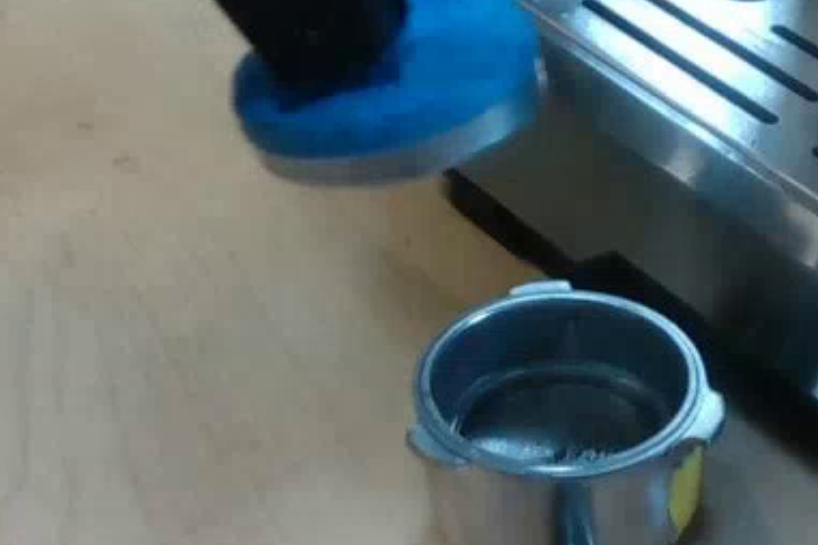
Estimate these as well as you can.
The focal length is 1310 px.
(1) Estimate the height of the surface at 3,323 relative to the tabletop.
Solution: 0.0 cm
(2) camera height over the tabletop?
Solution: 22.5 cm
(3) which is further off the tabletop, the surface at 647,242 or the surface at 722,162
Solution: the surface at 722,162
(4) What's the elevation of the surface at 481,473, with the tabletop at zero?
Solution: 3.7 cm
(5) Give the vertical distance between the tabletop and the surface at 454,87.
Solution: 11.4 cm
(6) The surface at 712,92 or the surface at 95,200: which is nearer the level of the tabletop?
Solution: the surface at 95,200
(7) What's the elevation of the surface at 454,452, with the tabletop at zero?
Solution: 3.8 cm
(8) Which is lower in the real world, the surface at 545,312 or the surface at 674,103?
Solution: the surface at 545,312
